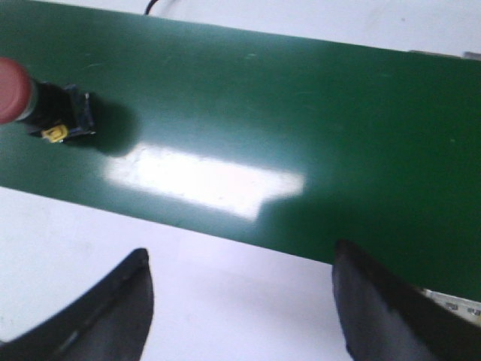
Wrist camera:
required lateral move for the red button:
Left
the red button depth (from camera):
180 mm
